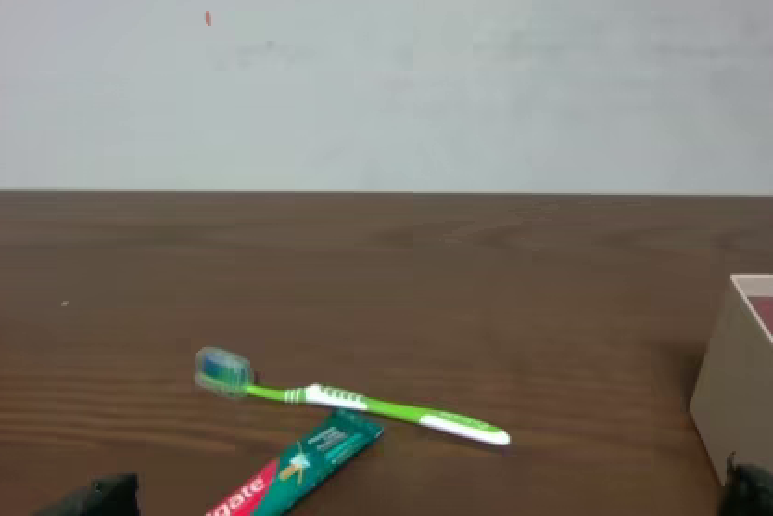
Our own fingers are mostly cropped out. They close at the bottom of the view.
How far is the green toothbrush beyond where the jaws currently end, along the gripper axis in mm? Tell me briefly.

Looks like 210mm.

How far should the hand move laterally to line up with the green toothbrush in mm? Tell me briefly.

About 34mm to the left, I think.

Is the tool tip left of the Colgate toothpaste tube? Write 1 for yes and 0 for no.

0

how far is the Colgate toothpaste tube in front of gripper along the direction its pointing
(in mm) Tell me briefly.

Close to 136mm.

